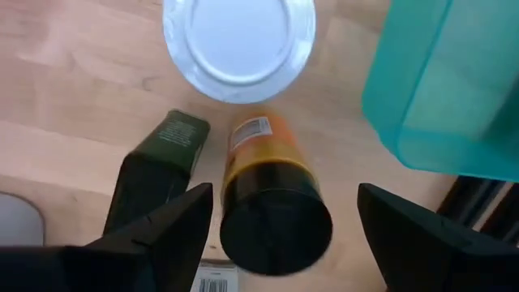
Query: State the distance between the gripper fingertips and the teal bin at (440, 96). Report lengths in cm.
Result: Looks like 16 centimeters.
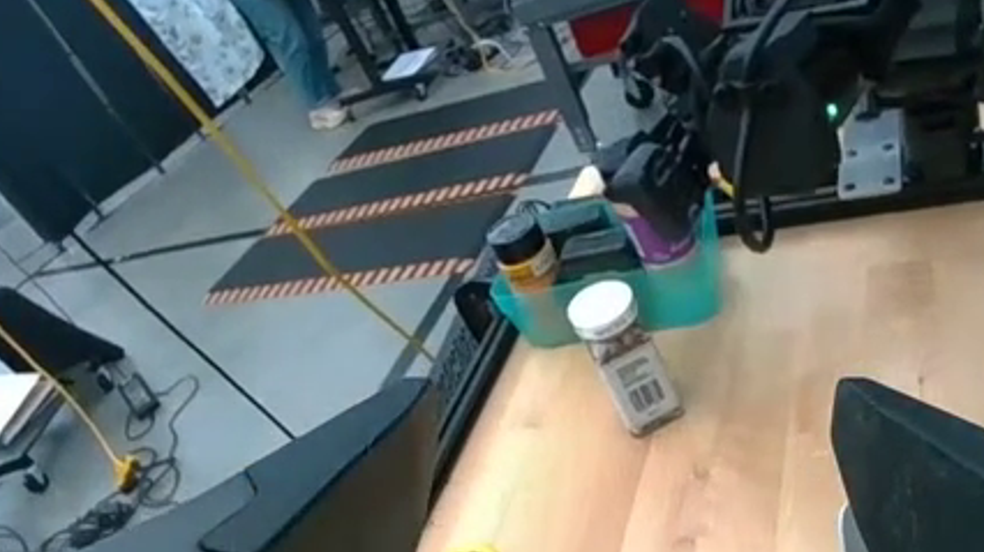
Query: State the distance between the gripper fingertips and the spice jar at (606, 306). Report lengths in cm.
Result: Looks like 38 centimeters.
